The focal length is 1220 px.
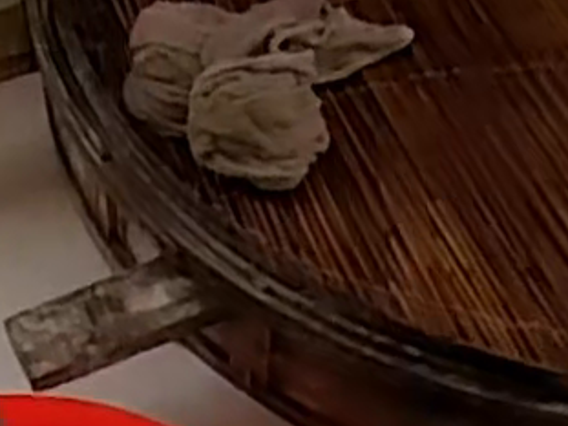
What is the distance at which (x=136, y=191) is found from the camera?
0.751 meters

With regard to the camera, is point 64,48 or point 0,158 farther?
point 0,158

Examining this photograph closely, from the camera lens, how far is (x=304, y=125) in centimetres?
76.6

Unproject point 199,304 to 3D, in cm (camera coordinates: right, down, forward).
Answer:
(-5.1, 5.6, 74.4)

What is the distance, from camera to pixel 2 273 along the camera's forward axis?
83.2 cm

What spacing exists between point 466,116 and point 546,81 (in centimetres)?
6.4

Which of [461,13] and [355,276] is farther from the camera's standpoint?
[461,13]

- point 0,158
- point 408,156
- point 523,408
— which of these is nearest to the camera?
point 523,408

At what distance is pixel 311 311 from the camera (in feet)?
2.335

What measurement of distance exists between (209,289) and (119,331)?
6.1 centimetres

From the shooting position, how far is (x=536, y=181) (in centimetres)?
79.2

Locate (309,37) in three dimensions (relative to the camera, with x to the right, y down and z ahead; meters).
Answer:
(0.016, -0.112, 0.777)

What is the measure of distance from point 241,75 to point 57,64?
0.432ft

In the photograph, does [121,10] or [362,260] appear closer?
[362,260]

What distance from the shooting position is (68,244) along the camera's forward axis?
852 millimetres

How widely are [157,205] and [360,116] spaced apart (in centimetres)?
15.1

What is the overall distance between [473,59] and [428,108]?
0.054 meters

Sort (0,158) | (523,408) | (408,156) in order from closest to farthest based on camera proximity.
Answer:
(523,408)
(408,156)
(0,158)

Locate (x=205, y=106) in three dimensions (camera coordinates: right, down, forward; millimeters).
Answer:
(-49, -66, 754)

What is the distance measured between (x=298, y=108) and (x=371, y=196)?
0.073m

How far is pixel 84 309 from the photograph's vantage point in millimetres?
729

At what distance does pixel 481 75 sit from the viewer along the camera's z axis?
0.829 meters

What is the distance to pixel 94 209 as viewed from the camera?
2.806 feet
